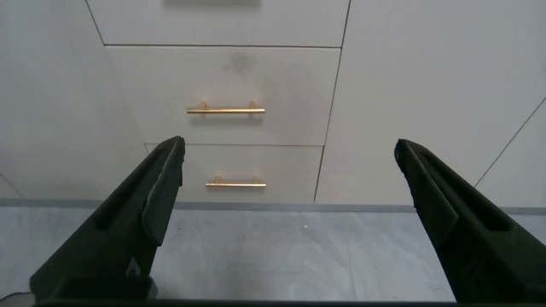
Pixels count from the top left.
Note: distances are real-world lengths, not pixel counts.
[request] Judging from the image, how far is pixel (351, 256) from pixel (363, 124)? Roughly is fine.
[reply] 14 inches
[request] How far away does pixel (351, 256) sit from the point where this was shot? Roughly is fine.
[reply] 29 inches
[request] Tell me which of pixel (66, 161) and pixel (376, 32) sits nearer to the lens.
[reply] pixel (376, 32)
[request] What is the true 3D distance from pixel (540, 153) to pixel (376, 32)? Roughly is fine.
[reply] 21 inches
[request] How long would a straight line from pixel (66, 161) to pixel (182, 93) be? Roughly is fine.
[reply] 16 inches
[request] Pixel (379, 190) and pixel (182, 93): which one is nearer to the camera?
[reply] pixel (182, 93)
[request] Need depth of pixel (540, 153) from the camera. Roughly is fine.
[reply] 26 inches
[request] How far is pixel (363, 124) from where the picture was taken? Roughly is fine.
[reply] 23 inches
